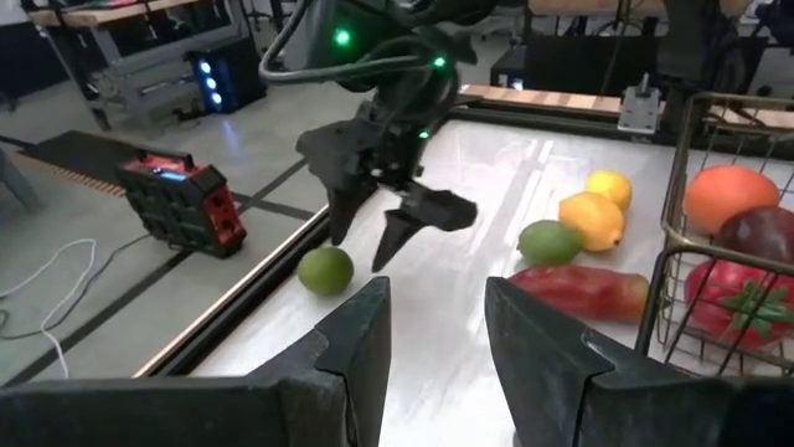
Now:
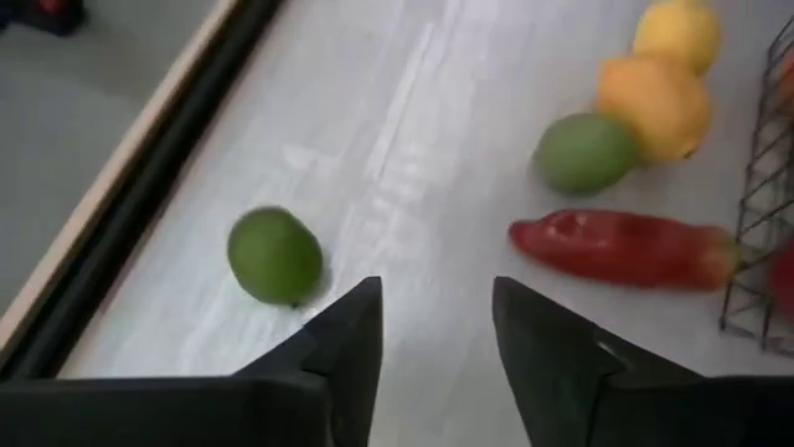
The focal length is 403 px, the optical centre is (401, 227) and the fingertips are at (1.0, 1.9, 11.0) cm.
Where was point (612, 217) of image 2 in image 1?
[565, 267]
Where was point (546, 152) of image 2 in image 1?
[522, 238]
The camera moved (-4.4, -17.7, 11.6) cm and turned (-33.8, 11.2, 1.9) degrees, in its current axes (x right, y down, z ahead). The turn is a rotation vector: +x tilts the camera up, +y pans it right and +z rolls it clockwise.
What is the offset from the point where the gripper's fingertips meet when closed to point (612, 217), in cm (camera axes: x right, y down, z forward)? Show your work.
Same point in image 1: (565, 267)
Lens distortion: small
With the camera's turn undone = (565, 267) rotated by (33.8, -11.2, -1.9) degrees = (489, 11)
Disparity in y = 11 − 217 = -206 px
Pixels from centre = 11 − 227 = -216 px
Depth = (focal length × move down − pixels from centre × move ahead) ÷ disparity = (403 × (-17.7) − (-216) × 11.6) ÷ (-206) = (-7133.1 − (-2505.6)) ÷ (-206) = -4627.5 ÷ (-206) = 22.5 cm
Right of the camera = (x − centre x) × depth ÷ focal length = (612 − 401) × 22.5 ÷ 403 = 11.8 cm
Down from the camera = (y − centre y) × depth ÷ focal length = (217 − 227) × 22.5 ÷ 403 = -0.6 cm
Offset = (right, down, depth) − fingertips = (11.8, -0.6, 22.5) − (1.0, 1.9, 11.0) = (10.8, -2.5, 11.5) cm
Would closing now pinch that exact spot? no
